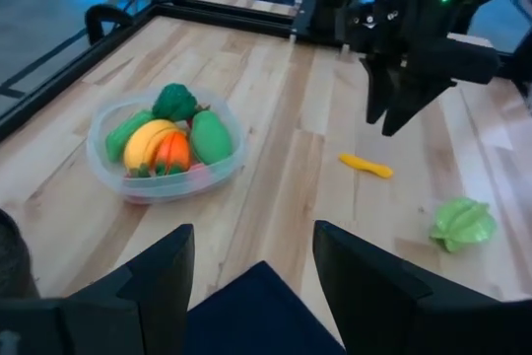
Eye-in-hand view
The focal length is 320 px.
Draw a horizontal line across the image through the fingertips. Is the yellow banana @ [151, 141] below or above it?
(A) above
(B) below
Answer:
(A)
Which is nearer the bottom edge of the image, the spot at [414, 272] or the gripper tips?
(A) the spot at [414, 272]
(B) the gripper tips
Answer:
(A)
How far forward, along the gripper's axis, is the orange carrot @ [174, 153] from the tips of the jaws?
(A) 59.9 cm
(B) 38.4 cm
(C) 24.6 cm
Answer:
(C)
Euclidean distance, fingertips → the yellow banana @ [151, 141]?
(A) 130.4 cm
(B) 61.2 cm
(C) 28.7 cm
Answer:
(C)
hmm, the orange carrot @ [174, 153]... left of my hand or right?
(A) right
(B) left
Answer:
(B)
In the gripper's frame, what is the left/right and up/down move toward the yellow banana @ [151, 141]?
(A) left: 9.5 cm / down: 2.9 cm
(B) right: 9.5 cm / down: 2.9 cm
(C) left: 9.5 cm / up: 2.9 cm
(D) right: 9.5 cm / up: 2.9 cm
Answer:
(A)
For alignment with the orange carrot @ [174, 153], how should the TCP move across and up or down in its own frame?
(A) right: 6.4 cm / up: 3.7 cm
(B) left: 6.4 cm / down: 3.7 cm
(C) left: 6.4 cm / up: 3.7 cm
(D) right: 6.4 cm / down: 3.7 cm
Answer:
(B)
